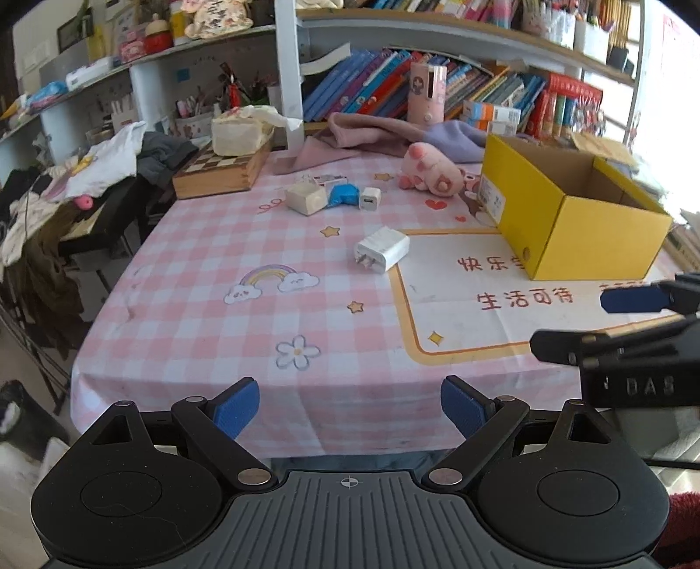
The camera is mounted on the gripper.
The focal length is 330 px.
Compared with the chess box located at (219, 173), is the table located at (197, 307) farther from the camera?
no
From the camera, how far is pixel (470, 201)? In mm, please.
494 millimetres or so.
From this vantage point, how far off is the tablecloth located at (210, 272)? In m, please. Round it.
Depth: 0.37 metres.
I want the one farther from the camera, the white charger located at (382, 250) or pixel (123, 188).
Pixel (123, 188) is further away.
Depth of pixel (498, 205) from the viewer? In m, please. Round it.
Somewhere near 0.43 metres.
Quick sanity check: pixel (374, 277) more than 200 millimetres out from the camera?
yes
